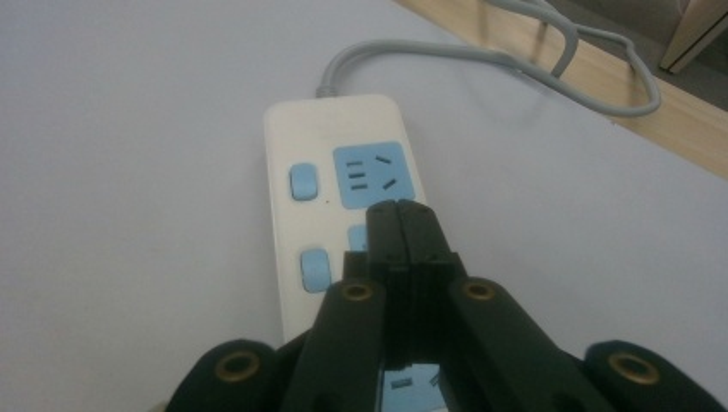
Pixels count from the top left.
Need to know the nearer one: point (675, 127) or point (570, 306).
Should be point (570, 306).

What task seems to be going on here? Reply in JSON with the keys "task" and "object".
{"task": "reaching toward or working with the object", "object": "power strip"}

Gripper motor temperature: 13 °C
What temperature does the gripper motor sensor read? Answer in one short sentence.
The gripper motor temperature reads 13 °C.

From the camera, how far is point (454, 278)?
I'd estimate 0.083 m.

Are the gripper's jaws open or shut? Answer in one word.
Shut

Which object has the greater depth, point (366, 191) or point (552, 201)?
Probably point (552, 201).

Relative to the camera, is the power strip near (344, 172) nearer than point (230, 167)? (Y/N)
Y.

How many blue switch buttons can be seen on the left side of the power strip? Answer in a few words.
Two blue buttons

